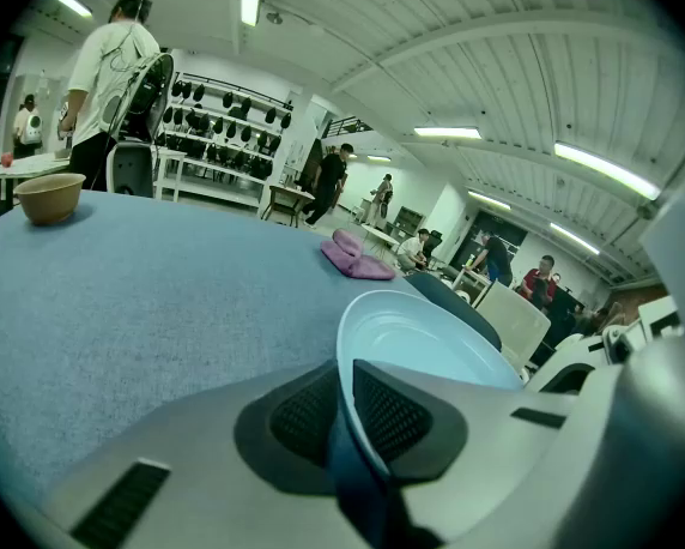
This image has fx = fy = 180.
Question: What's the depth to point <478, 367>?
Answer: 0.18 m

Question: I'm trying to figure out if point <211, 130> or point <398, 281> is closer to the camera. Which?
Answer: Point <398, 281>

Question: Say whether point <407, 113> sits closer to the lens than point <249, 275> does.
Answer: No

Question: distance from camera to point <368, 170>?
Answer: 4.72 m

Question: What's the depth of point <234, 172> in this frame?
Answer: 2.34 m

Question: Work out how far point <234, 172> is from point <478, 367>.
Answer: 3.33 m

